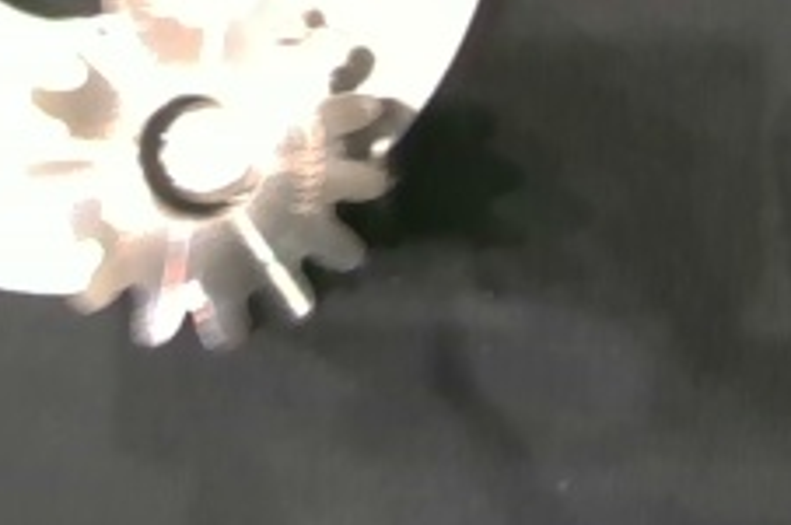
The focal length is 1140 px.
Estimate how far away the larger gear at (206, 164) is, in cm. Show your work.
Actual span ≈ 4.5 cm
Edge pixels: (40, 164), (383, 164)
Span in the image = 383 - 40 = 343 px
Depth = focal length · actual span / span in the image = 1140 · 4.5 / 343 = 15.0 cm
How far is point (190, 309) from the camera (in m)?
0.144
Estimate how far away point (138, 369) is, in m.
0.186
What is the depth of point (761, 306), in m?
0.175
